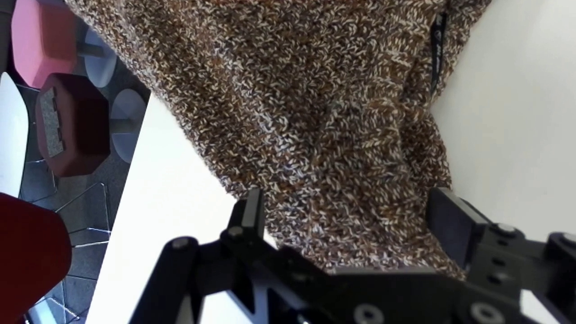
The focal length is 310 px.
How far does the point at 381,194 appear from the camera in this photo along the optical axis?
0.167 metres

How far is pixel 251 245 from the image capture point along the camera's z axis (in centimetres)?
10.7

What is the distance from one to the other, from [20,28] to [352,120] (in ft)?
7.326

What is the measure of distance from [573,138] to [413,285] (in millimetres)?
177

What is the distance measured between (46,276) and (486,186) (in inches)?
84.10

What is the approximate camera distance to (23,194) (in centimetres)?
307.9

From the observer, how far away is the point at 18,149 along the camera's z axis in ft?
7.284

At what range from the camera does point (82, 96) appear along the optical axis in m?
1.466

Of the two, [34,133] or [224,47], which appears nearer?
[224,47]

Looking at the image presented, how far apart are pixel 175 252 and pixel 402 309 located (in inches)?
2.83

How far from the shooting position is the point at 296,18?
204mm

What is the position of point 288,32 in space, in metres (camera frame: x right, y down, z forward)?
(0.003, -0.085, 0.202)

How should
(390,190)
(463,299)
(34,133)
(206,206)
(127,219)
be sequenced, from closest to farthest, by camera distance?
(463,299) → (390,190) → (206,206) → (127,219) → (34,133)

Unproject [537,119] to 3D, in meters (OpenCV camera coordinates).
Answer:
(0.158, -0.026, 0.191)

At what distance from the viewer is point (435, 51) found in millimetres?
192

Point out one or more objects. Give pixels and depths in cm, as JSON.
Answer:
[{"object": "thin black tag", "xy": [438, 50], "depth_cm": 19.3}]

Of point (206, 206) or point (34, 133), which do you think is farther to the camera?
point (34, 133)

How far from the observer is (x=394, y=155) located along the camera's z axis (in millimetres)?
168
